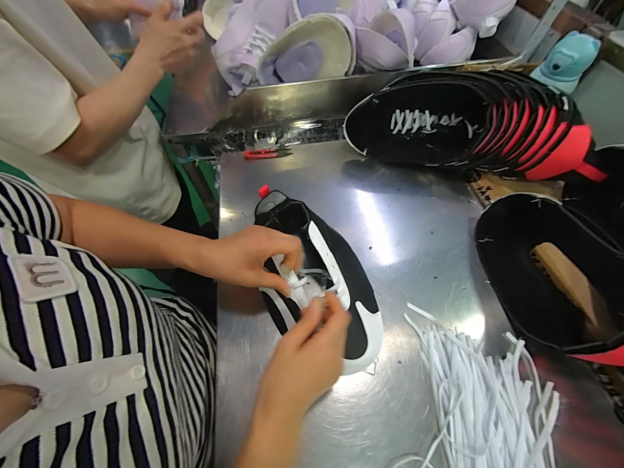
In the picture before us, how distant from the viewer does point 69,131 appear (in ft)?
1.19

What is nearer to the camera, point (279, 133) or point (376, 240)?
point (376, 240)

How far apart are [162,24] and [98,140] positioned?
0.25 m

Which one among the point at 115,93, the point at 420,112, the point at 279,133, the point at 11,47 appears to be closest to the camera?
the point at 11,47

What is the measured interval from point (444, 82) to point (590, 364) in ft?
1.53

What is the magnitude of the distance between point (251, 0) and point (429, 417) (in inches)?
32.44

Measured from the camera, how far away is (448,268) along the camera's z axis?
429 millimetres

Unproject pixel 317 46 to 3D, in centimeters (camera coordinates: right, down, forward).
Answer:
(1.2, -36.7, 51.8)

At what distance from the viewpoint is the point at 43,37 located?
0.36 m

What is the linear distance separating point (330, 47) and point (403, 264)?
0.44 meters

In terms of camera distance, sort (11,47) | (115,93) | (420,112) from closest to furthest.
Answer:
(11,47)
(115,93)
(420,112)

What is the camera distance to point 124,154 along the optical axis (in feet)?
1.75

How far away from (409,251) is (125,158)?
0.58 m

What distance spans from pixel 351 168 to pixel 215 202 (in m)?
0.44

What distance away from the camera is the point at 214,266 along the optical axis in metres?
0.31

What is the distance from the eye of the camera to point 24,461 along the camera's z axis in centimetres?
14.0

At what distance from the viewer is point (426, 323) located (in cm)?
38.1

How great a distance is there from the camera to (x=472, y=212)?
485mm

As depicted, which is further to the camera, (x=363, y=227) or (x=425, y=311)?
(x=363, y=227)

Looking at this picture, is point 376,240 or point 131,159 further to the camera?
point 131,159

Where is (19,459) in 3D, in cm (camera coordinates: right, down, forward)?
(-15.3, 11.8, 13.8)

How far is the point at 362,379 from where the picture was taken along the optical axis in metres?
0.35

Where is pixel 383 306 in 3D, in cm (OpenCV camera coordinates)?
(10.7, 10.8, 39.4)
